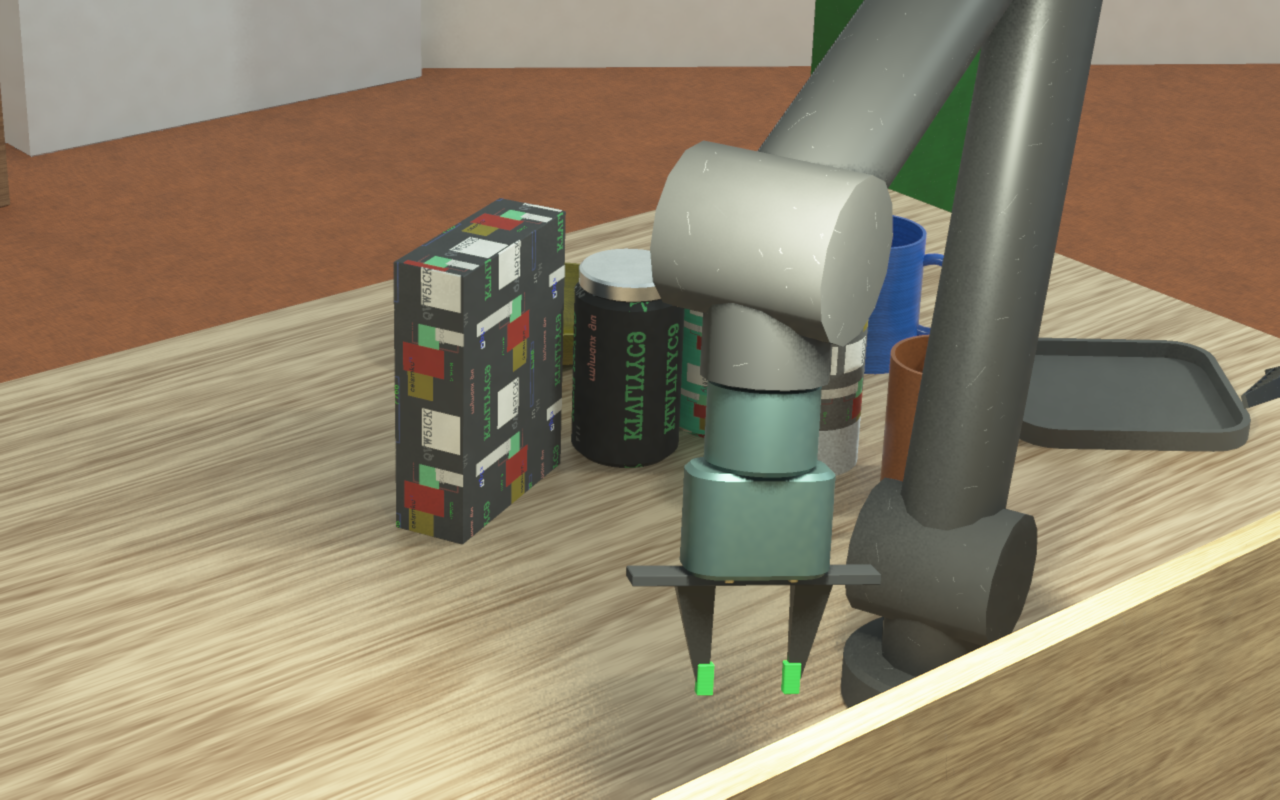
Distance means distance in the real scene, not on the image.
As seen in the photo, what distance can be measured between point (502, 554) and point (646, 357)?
199 mm

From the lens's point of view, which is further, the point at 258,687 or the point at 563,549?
the point at 563,549

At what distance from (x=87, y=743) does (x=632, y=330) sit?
21.01 inches

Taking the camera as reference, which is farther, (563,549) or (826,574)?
(563,549)

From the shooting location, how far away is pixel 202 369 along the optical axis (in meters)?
1.992

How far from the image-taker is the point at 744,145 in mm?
4607

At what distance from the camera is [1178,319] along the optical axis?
2.162 meters

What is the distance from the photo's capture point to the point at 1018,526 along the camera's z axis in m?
1.476

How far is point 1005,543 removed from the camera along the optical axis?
1.459 meters

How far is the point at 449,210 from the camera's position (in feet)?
13.858

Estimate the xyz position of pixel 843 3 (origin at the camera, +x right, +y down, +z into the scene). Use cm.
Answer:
(27.3, -53.3, 320.7)

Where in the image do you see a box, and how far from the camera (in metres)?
(478,367), 1.688 metres

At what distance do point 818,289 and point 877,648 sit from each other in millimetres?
441

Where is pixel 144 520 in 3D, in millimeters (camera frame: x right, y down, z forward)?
(-362, 88, 1744)

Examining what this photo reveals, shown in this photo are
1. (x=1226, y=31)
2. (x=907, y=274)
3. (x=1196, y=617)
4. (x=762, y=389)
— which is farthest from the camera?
(x=1226, y=31)

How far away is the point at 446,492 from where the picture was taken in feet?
5.623

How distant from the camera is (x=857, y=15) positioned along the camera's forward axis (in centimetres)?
127.8

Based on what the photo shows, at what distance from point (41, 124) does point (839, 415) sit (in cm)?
290.7
